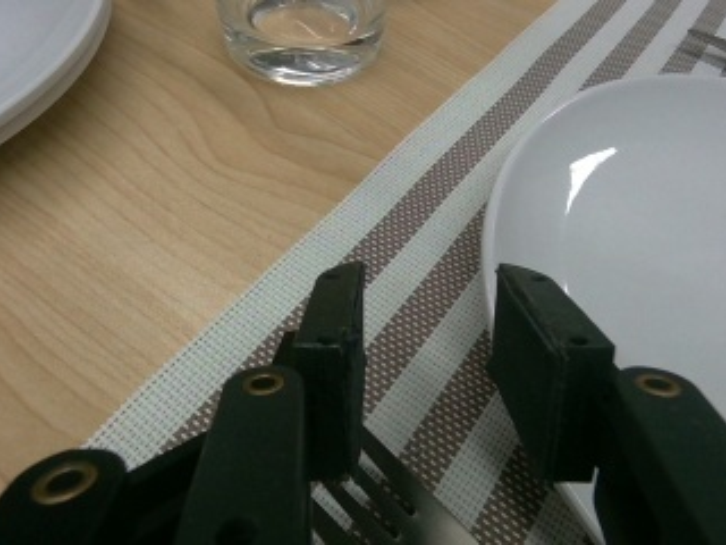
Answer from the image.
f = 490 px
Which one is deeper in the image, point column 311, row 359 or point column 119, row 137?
Point column 119, row 137.
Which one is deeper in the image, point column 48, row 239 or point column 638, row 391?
Point column 48, row 239.
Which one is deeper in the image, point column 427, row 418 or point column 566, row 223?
Point column 566, row 223.
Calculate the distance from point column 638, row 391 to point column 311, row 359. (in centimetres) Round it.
Approximately 5 cm.
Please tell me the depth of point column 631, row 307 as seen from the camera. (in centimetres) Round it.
Approximately 14 cm.
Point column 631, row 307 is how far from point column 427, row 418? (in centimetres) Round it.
Approximately 7 cm.
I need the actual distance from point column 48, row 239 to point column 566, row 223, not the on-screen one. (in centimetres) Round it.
Approximately 15 cm.
